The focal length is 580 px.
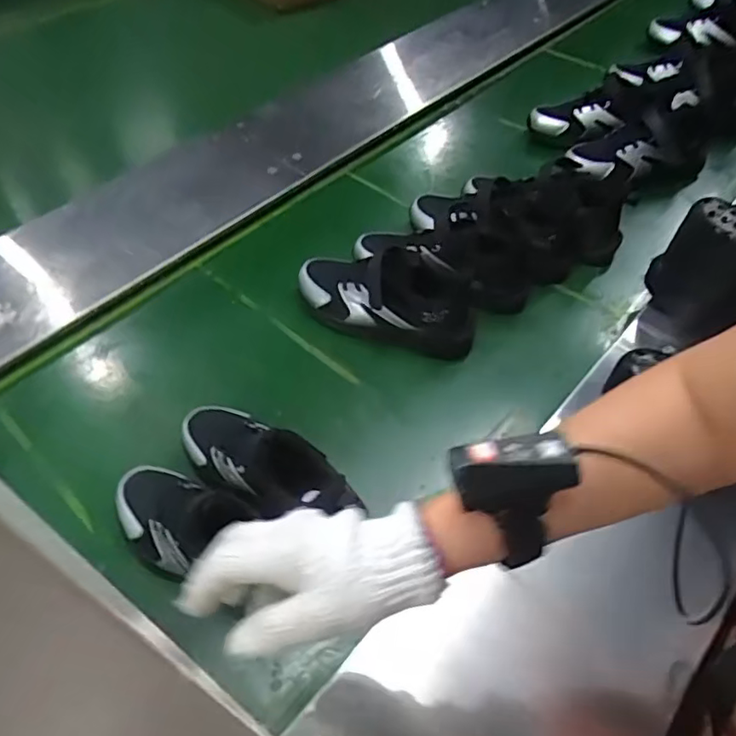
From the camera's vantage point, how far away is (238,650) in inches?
13.28

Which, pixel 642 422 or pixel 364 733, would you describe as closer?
pixel 642 422

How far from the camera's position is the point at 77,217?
0.920 meters

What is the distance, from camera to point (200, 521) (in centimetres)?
53.1

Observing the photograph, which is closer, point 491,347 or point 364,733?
point 364,733

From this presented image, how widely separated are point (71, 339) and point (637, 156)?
35.43 inches

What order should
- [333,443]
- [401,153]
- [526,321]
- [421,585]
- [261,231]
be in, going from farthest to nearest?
[401,153]
[261,231]
[526,321]
[333,443]
[421,585]

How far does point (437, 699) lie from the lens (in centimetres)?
59.1

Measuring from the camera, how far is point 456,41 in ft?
3.927

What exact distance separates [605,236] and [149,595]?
755 millimetres

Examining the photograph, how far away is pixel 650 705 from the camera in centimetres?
56.3

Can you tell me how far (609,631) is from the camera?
57.2 cm

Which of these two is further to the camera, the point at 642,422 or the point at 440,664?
the point at 440,664

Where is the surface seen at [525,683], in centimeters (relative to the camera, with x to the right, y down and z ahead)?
(15.8, 31.7, 58.6)

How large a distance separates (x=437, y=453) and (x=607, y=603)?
0.784 ft

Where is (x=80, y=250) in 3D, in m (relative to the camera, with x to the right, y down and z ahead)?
(-0.454, -0.186, 0.921)

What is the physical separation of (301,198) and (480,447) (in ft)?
2.388

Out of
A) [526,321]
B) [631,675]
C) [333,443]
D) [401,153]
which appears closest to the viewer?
[631,675]

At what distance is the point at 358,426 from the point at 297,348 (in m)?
0.147

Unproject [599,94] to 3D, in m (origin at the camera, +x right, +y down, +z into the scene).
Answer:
(0.399, -0.470, 1.006)

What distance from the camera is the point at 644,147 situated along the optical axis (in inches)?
36.95

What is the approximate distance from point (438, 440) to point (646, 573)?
0.854 ft

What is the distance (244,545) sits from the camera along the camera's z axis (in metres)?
0.352
